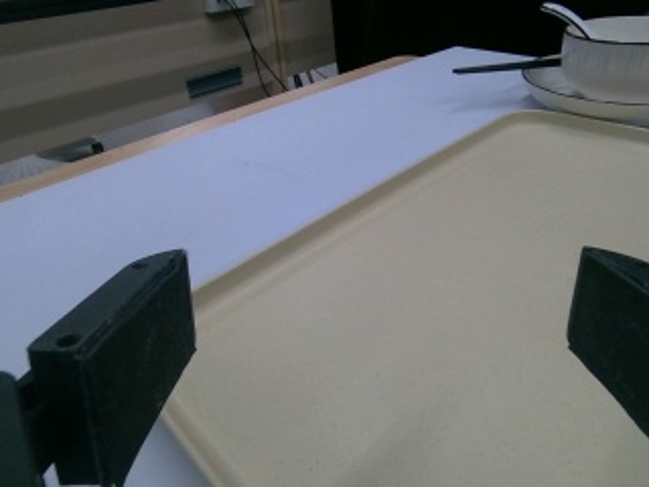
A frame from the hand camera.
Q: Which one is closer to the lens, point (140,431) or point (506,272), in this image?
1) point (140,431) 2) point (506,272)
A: 1)
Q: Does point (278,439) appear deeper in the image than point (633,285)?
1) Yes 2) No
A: 1)
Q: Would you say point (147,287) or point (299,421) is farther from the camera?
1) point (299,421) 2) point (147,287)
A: 1)
